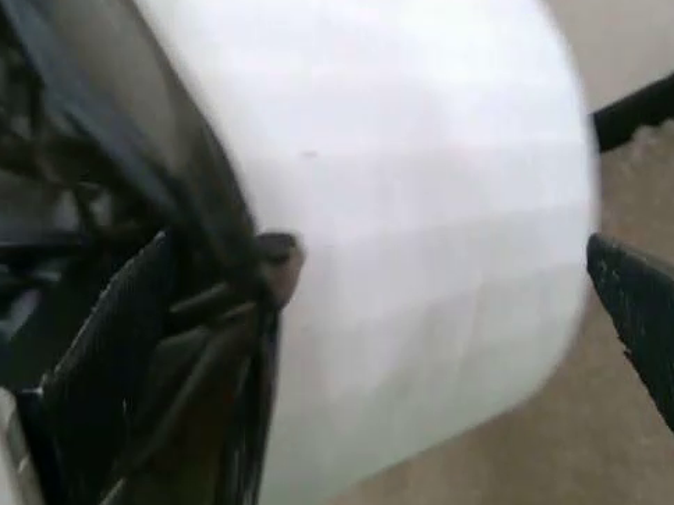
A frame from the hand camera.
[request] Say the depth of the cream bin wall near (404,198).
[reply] about 6.1 in
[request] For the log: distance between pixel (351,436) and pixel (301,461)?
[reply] about 0.8 in
